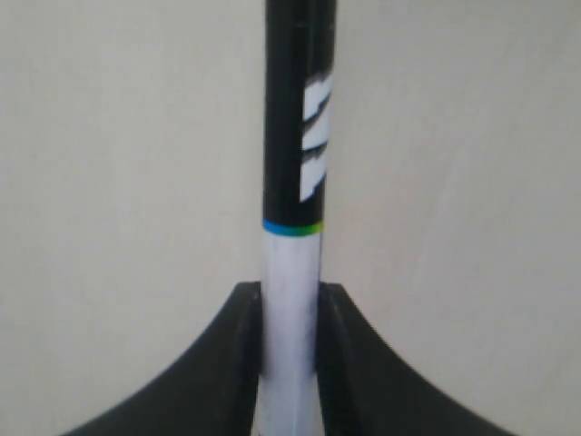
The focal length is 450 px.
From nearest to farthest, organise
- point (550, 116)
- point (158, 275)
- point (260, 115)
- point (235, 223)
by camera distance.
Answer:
1. point (550, 116)
2. point (260, 115)
3. point (235, 223)
4. point (158, 275)

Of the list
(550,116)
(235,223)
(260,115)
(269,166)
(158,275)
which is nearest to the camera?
(269,166)

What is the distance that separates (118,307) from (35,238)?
5.2 centimetres

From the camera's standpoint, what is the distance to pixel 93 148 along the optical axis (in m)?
0.179

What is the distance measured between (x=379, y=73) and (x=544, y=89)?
0.041 m

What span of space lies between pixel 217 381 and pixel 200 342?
0.047 ft

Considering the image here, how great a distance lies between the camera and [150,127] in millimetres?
163

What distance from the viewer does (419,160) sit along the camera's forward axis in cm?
13.0

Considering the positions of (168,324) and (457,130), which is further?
(168,324)

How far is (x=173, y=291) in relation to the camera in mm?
195

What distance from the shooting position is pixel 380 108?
12.8 cm

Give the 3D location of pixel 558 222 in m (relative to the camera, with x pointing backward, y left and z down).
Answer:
(-0.122, -0.073, 0.007)

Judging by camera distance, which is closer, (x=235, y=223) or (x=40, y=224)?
(x=235, y=223)

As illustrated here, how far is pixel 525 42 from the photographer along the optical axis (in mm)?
109

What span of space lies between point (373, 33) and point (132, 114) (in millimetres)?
92

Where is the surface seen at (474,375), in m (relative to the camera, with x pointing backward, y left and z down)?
(-0.152, -0.062, 0.060)

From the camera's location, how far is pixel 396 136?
0.130 m

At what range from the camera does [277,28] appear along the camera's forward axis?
8.1 centimetres

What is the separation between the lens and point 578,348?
0.134m

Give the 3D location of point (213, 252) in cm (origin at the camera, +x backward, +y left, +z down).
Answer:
(-17.6, 3.0, 2.1)

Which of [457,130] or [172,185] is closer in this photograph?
[457,130]

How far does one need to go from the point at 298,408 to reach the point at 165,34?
117 mm
